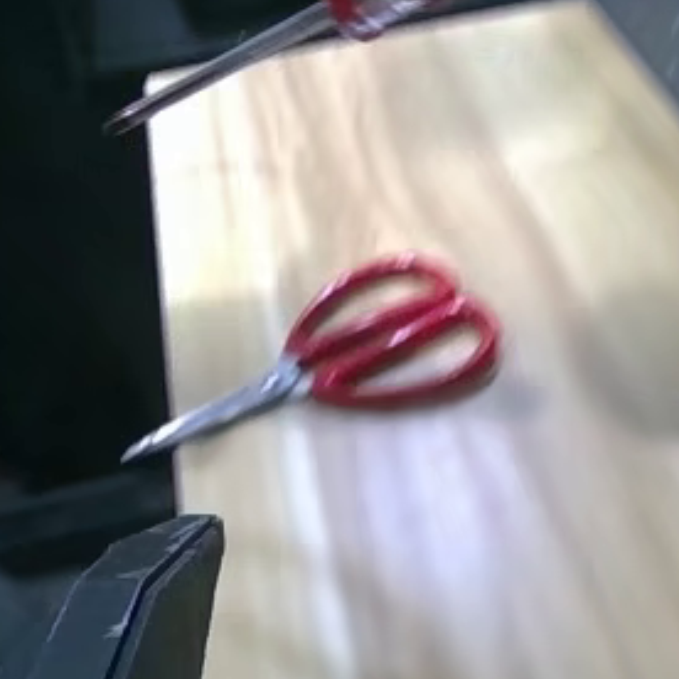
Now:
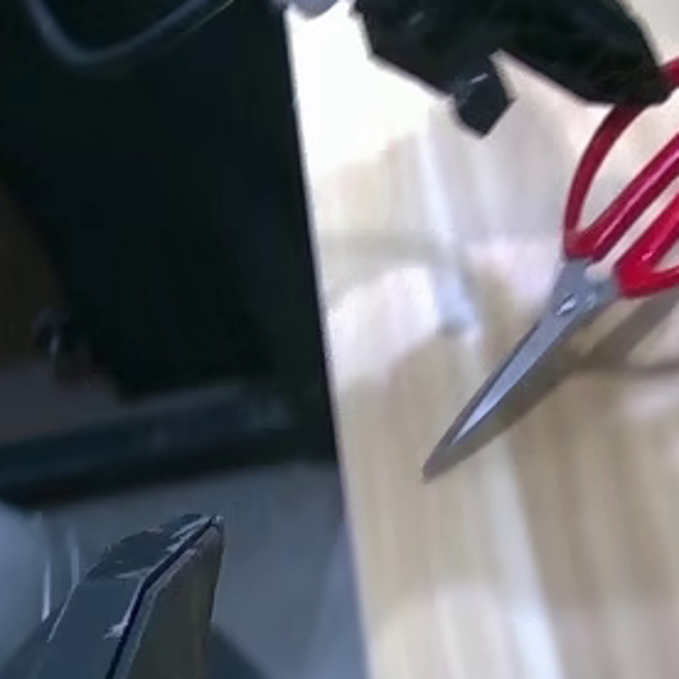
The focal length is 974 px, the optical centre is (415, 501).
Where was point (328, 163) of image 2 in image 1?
[177, 242]
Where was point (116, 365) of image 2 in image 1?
[21, 458]
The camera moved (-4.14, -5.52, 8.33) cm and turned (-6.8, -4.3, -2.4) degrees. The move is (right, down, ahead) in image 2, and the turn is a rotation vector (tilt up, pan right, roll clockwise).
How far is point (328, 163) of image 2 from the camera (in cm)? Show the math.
In image 1: (177, 242)
Lens distortion: small
Corrected for the turn = (177, 242) rotated by (6.8, 4.3, 2.4) degrees = (259, 110)
Parallax in x = 259 - 328 = -69 px
Pixels from centre = 259 - 415 = -156 px
Depth = (focal length * move right - pixels from centre * move ahead) / parallax = (974 * (-4.14) - (-156) * 8.33) / (-69) = (-4032.36 - (-1299.48)) / (-69) = -2732.88 / (-69) = 39.6 cm
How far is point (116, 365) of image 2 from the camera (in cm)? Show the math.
In image 1: (21, 458)
Lens distortion: small
Corrected for the turn = (21, 458) rotated by (6.8, 4.3, 2.4) degrees = (104, 329)
Parallax in y = 329 - 365 = -36 px
Pixels from centre = 329 - 501 = -172 px
Depth = (focal length * move down - pixels from centre * move ahead) / parallax = (974 * (-5.52) - (-172) * 8.33) / (-36) = (-5376.48 - (-1432.76)) / (-36) = -3943.72 / (-36) = 109.5 cm
